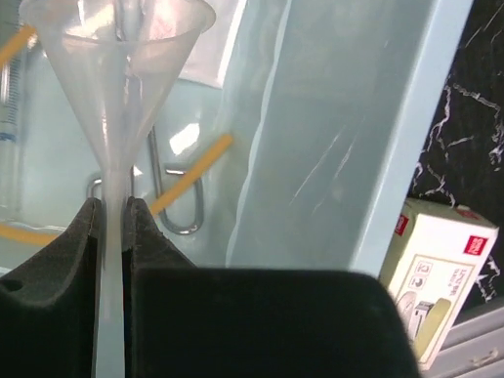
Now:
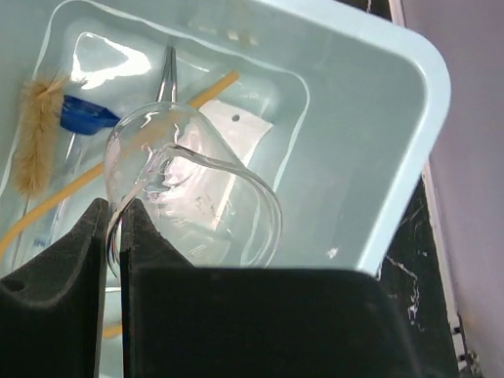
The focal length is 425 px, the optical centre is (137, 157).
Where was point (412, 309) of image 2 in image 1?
[495, 152]
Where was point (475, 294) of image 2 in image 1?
out of view
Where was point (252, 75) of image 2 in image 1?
out of view
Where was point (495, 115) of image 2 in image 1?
out of view
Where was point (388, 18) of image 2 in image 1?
out of view
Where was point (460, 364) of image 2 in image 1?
out of view
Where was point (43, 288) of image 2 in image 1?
on the gripper
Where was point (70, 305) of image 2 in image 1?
on the gripper
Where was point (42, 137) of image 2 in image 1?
out of view
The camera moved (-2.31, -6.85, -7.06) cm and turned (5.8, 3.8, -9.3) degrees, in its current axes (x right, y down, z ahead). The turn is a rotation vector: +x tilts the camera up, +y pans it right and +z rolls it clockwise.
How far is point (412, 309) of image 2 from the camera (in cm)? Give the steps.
In image 1: (495, 152)
Lens distortion: too large to triangulate
Depth: about 36.2 cm
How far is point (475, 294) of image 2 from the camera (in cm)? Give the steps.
In image 1: out of view, so can't triangulate
Depth: about 36.1 cm
